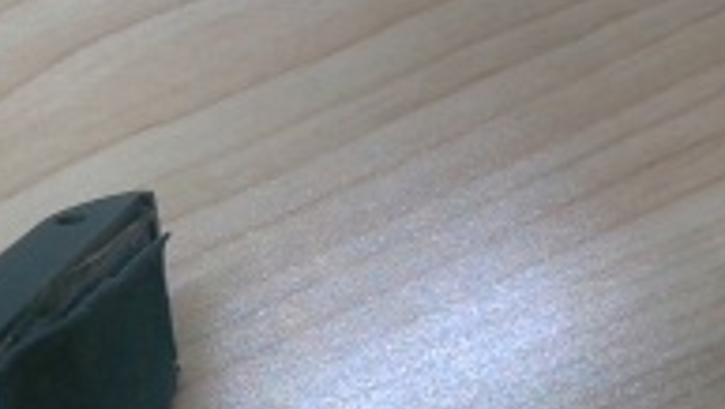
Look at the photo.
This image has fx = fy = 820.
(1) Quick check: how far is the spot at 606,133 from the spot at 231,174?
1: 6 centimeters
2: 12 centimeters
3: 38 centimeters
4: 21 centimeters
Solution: 1
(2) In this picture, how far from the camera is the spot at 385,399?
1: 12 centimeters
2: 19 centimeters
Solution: 1
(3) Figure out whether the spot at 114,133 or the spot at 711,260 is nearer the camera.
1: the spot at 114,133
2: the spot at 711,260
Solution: 2
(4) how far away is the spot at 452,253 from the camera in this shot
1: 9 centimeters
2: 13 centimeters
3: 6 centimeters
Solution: 2
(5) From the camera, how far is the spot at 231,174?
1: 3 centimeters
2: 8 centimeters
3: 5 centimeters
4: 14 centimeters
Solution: 4
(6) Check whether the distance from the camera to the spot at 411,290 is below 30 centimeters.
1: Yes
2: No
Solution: 1
